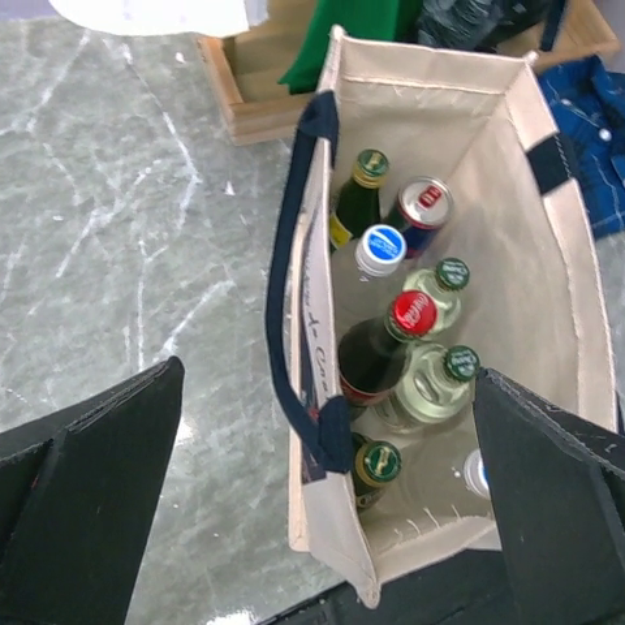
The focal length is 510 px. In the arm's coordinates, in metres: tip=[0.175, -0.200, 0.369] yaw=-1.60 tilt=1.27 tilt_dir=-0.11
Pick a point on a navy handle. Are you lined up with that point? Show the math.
Navy handle: at (326, 436)
Going straight down, the gripper lands at: (250, 472)
Error right in the image ≈ 0.020 m
Error up in the image ≈ -0.001 m
Image right, in the arm's axes = (cos(yaw), sin(yaw)) = (cos(-1.60), sin(-1.60)) = (-0.029, -1.000)
Image up, in the arm's axes = (-sin(yaw), cos(yaw)) = (1.000, -0.029)
Move = error right × image right + error up × image up = 0.020 × (-0.029, -1.000) + (-0.001) × (1.000, -0.029) = (-0.002, -0.020) m
Target = tip + move = (0.175, -0.200) + (-0.002, -0.020) = (0.173, -0.220) m
Distance to move = √((-0.002)² + (-0.020)²) = 0.02010 m
Lined up (within 0.02 m)? 0.02010 ≥ 0.02, so no
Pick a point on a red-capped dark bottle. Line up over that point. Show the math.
Red-capped dark bottle: at (374, 345)
Going straight down, the gripper lands at: (250, 472)
Error right in the image ≈ 0.061 m
Error up in the image ≈ 0.066 m
Image right, in the arm's axes = (cos(yaw), sin(yaw)) = (cos(-1.60), sin(-1.60)) = (-0.029, -1.000)
Image up, in the arm's axes = (-sin(yaw), cos(yaw)) = (1.000, -0.029)
Move = error right × image right + error up × image up = 0.061 × (-0.029, -1.000) + 0.066 × (1.000, -0.029) = (0.064, -0.063) m
Target = tip + move = (0.175, -0.200) + (0.064, -0.063) = (0.239, -0.263) m
Distance to move = √(0.064² + (-0.063)²) = 0.090 m
Lined up before the move (within 0.02 m)? 0.090 ≥ 0.02, so no
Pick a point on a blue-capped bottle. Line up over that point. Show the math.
Blue-capped bottle: at (369, 279)
Going straight down, the gripper lands at: (250, 472)
Error right in the image ≈ 0.062 m
Error up in the image ≈ 0.119 m
Image right, in the arm's axes = (cos(yaw), sin(yaw)) = (cos(-1.60), sin(-1.60)) = (-0.029, -1.000)
Image up, in the arm's axes = (-sin(yaw), cos(yaw)) = (1.000, -0.029)
Move = error right × image right + error up × image up = 0.062 × (-0.029, -1.000) + 0.119 × (1.000, -0.029) = (0.117, -0.065) m
Target = tip + move = (0.175, -0.200) + (0.117, -0.065) = (0.292, -0.265) m
Distance to move = √(0.117² + (-0.065)²) = 0.134 m
Lined up before the move (within 0.02 m)? 0.134 ≥ 0.02, so no
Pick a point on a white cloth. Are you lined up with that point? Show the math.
White cloth: at (215, 18)
Going straight down, the gripper lands at: (250, 472)
Error right in the image ≈ -0.057 m
Error up in the image ≈ 0.224 m
Image right, in the arm's axes = (cos(yaw), sin(yaw)) = (cos(-1.60), sin(-1.60)) = (-0.029, -1.000)
Image up, in the arm's axes = (-sin(yaw), cos(yaw)) = (1.000, -0.029)
Move = error right × image right + error up × image up = -0.057 × (-0.029, -1.000) + 0.224 × (1.000, -0.029) = (0.226, 0.051) m
Target = tip + move = (0.175, -0.200) + (0.226, 0.051) = (0.401, -0.149) m
Distance to move = √(0.226² + 0.051²) = 0.232 m
Lined up (within 0.02 m)? 0.232 ≥ 0.02, so no
